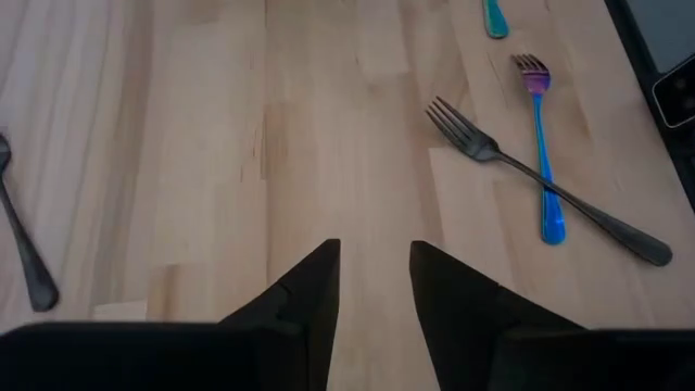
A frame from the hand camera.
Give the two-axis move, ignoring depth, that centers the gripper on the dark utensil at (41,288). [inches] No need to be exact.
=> 10 in left, 4 in down.
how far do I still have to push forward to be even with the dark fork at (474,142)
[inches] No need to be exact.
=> 8 in.
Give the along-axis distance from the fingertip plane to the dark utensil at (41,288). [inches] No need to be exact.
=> 5 in.
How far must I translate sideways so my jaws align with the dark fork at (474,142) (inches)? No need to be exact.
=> 4 in right.
